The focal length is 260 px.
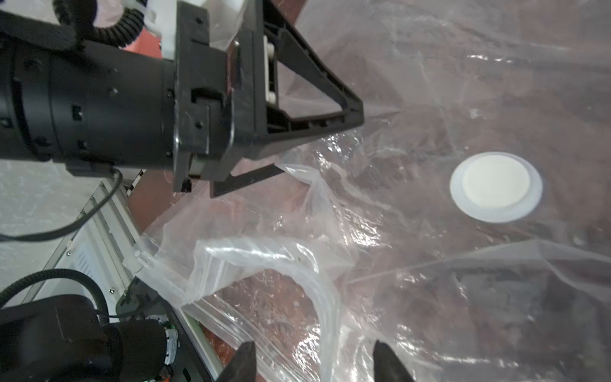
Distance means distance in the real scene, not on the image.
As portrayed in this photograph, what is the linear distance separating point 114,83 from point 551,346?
0.297 meters

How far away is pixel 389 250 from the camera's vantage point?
23.4 cm

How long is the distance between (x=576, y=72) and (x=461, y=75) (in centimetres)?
8.3

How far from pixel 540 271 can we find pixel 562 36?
0.189m

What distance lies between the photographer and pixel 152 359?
272 mm

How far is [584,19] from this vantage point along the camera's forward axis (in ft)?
0.722

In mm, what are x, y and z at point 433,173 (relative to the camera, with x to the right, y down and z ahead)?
(118, -15, 237)

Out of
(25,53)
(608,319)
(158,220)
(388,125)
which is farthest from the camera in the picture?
(158,220)

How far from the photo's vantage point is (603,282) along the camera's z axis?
16.7cm

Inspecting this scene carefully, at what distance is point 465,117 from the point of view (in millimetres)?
239

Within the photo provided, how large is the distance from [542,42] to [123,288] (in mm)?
553

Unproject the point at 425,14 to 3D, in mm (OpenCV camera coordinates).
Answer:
(131, -178, 289)

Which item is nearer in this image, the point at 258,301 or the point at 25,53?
the point at 25,53

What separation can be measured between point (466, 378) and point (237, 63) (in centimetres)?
24.3

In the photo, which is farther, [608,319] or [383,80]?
[383,80]

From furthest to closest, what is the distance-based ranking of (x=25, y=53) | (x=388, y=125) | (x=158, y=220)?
(x=158, y=220) → (x=388, y=125) → (x=25, y=53)

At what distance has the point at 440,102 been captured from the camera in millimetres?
254

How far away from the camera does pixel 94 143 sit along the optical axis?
0.125m

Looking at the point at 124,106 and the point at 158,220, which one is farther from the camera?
the point at 158,220

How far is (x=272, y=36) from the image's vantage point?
12.6cm

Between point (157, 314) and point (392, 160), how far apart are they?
1.060 feet

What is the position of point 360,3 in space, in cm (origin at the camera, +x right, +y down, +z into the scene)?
(6.9, -21.7, 33.5)

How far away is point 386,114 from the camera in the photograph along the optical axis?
27.5 centimetres
